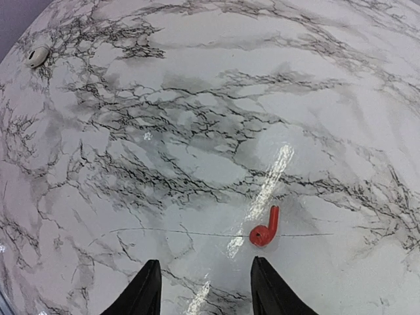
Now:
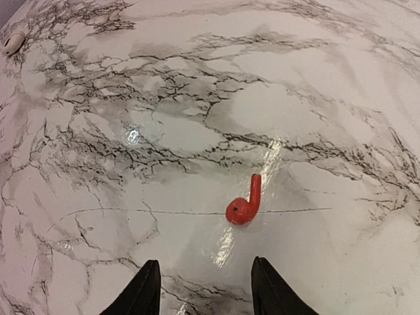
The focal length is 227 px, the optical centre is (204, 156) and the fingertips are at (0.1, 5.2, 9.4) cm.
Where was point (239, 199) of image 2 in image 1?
[261, 226]
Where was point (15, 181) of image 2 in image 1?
[52, 197]
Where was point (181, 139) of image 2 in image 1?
[213, 172]
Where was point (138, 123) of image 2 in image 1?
[174, 154]
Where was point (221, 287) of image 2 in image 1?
[243, 294]
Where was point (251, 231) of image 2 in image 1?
[268, 251]
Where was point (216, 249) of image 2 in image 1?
[240, 264]
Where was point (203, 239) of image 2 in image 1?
[230, 256]
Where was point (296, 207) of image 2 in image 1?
[305, 232]
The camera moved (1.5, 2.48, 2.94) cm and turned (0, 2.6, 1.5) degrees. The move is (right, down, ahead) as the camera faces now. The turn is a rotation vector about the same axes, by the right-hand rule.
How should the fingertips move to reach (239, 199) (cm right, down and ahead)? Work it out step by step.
Match in image 1: (261, 226)
Lens distortion: too large to triangulate
Depth ≈ 12.3 cm
Right of the camera = (x − centre x) × depth ÷ focal length = (239 − 204) × 12.3 ÷ 227 = 1.9 cm
Down from the camera = (y − centre y) × depth ÷ focal length = (199 − 156) × 12.3 ÷ 227 = 2.3 cm
Offset = (right, down, depth) − fingertips = (1.9, 2.3, 12.3) − (0.1, 5.2, 9.4) = (1.8, -2.9, 2.9) cm
Would closing now pinch that exact spot? no
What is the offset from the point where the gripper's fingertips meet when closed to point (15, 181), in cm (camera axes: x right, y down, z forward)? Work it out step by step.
Match in image 1: (52, 197)
Lens distortion: too large to triangulate
Depth ≈ 17.5 cm
Right of the camera ≈ -19.4 cm
Down from the camera ≈ 2.6 cm
Offset = (right, down, depth) − fingertips = (-19.4, 2.6, 17.5) − (0.1, 5.2, 9.4) = (-19.5, -2.6, 8.1) cm
Would closing now pinch that exact spot? no
